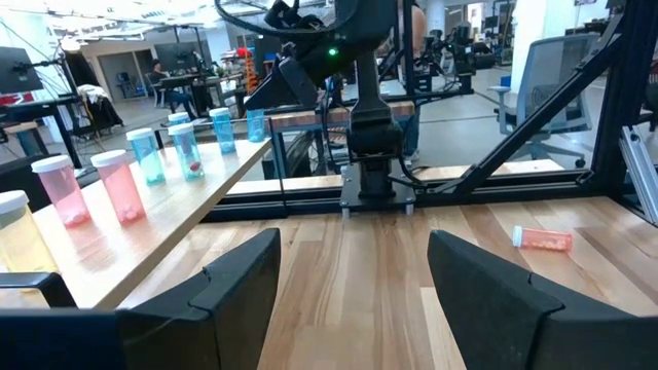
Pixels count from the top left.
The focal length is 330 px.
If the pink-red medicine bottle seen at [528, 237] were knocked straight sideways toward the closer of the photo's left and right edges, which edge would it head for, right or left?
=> Right.
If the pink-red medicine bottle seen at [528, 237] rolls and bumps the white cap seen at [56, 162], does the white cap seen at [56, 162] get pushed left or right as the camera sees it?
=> Left.
